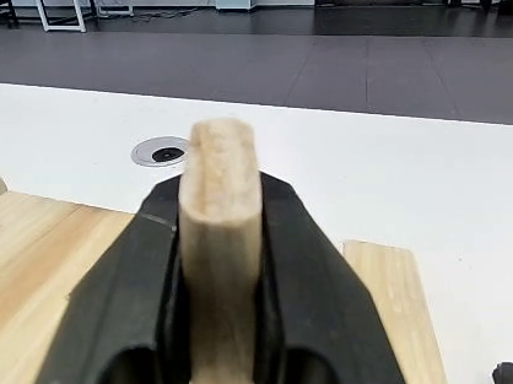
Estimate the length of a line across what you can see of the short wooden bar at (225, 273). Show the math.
True span ≈ 1.3 cm
Opposite edges: (183, 273), (259, 273)
Span in pixels = 259 - 183 = 76 px
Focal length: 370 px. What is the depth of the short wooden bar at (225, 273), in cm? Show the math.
Distance = focal length · true span / span in pixels = 370 · 1.3 / 76 = 6.3 cm
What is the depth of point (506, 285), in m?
0.186
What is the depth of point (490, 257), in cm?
20.3
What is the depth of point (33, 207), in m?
0.216
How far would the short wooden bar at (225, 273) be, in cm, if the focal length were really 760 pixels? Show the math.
Distance = focal length · true span / span in pixels = 760 · 1.3 / 76 = 13.0 cm
